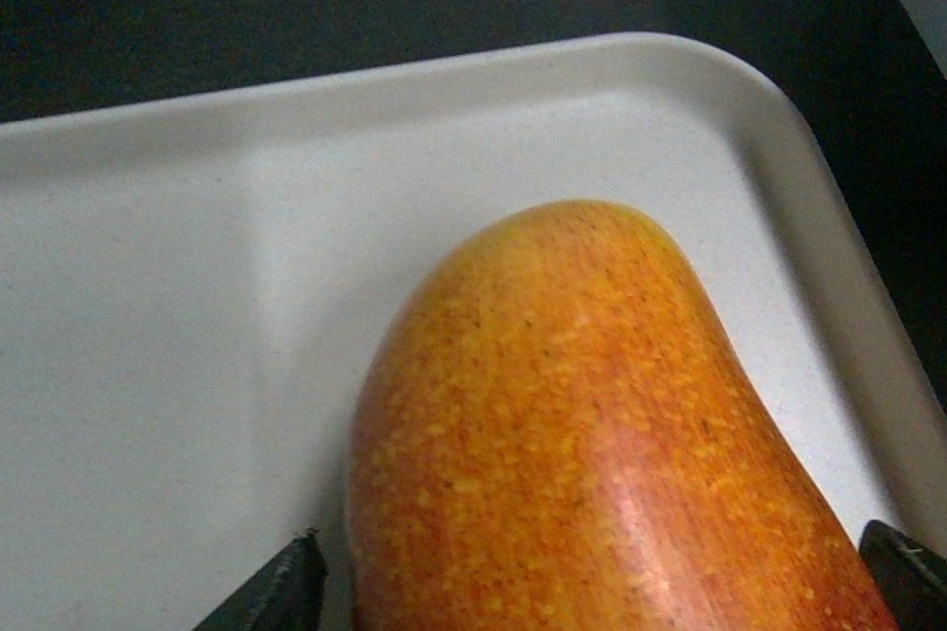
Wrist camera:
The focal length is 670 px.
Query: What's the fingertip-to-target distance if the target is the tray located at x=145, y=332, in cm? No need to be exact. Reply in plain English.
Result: The tray located at x=145, y=332 is 9 centimetres away.
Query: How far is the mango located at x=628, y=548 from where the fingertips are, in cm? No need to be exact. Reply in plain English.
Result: About 4 centimetres straight-line.
